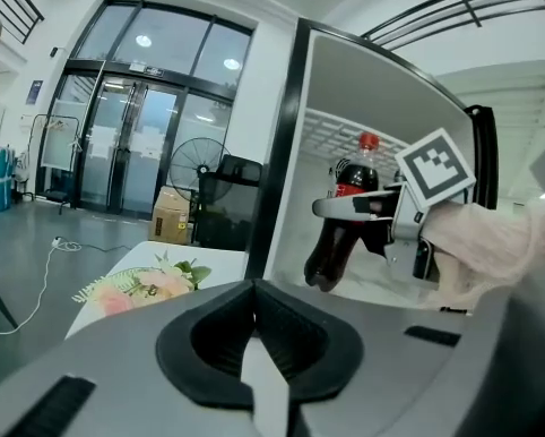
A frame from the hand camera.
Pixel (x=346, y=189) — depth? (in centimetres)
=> 22
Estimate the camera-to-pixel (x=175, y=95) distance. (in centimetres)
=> 224
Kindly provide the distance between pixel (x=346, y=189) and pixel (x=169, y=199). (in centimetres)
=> 255
